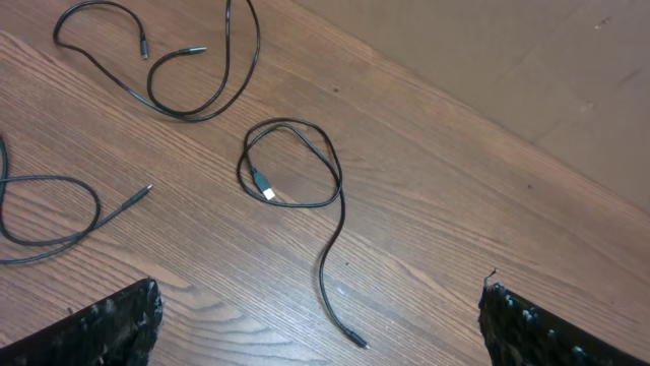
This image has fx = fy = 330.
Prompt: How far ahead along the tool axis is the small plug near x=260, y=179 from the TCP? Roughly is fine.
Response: 34cm.

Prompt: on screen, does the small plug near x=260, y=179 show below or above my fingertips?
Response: Above.

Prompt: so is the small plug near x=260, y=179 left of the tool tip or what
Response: Yes.

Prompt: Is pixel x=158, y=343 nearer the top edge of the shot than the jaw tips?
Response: No.

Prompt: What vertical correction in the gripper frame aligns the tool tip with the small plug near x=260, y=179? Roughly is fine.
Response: Down 12cm.

